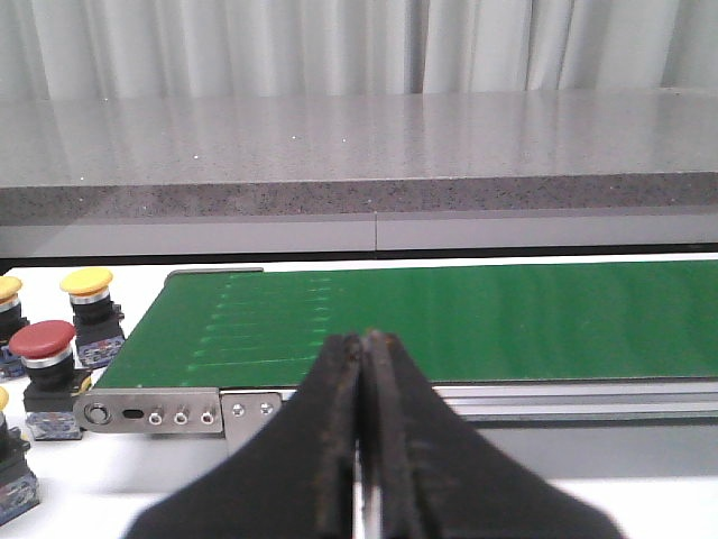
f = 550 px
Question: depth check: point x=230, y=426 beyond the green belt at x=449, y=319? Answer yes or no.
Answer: No

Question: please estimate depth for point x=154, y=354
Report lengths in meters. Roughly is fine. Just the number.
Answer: 0.34

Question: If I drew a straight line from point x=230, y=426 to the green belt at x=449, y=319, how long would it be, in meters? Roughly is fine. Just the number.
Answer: 0.16

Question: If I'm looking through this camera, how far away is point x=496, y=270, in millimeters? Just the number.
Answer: 440

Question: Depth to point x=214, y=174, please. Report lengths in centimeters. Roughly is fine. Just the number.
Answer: 62

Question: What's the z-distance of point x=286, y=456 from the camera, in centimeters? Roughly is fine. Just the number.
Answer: 7

